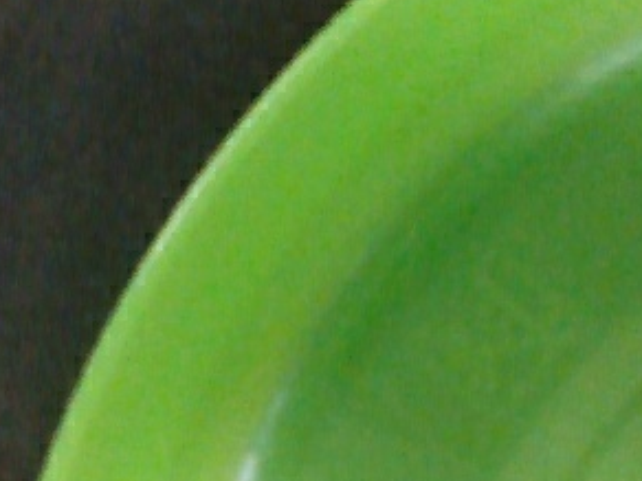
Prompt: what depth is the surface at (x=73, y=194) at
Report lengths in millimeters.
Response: 128 mm

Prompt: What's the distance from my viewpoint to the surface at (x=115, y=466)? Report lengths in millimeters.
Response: 114 mm

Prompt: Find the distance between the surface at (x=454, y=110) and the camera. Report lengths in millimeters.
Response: 117 mm

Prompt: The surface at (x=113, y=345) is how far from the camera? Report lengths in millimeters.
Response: 110 mm

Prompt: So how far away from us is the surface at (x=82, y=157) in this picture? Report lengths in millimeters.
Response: 128 mm

